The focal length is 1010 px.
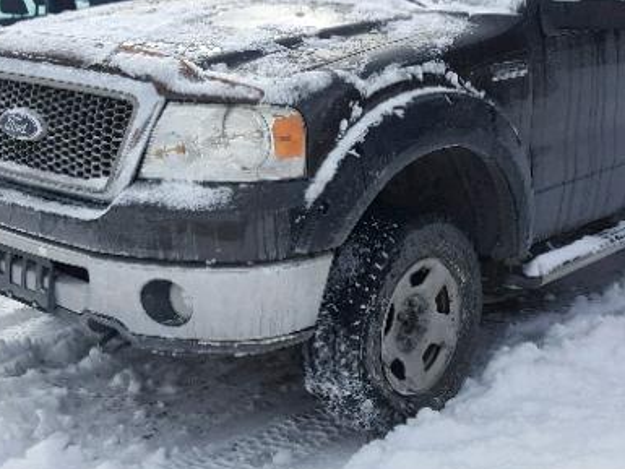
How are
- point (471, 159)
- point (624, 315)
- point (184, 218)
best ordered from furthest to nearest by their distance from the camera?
point (624, 315) > point (471, 159) > point (184, 218)

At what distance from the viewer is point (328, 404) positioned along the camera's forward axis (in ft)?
10.8

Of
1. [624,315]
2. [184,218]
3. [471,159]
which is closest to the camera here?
[184,218]

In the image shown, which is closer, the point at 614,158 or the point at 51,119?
the point at 51,119

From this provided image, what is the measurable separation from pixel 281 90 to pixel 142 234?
570 millimetres

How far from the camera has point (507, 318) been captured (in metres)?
4.38

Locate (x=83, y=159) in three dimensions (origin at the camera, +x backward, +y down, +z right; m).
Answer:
(-3.09, -0.23, -0.69)

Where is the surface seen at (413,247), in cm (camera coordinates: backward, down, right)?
(-323, 4, 32)

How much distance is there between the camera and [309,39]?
10.4ft

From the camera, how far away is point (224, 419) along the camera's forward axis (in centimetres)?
360

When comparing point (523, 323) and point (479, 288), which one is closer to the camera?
point (479, 288)

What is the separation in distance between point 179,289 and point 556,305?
2147mm

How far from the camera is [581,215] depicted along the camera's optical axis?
13.1ft

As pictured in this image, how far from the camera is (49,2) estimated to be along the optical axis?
6989mm

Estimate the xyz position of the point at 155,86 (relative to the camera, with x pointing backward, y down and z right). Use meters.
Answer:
(-2.90, -0.42, -0.45)

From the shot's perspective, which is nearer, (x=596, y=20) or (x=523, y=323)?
(x=596, y=20)

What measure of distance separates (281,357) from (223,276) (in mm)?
1299

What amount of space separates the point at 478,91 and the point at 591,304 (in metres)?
1.50

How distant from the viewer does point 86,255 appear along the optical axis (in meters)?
3.02

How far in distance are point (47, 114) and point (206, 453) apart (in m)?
1.21

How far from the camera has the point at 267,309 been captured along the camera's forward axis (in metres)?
2.94

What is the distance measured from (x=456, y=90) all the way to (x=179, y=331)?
1180 millimetres

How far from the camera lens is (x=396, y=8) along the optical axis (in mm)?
3600
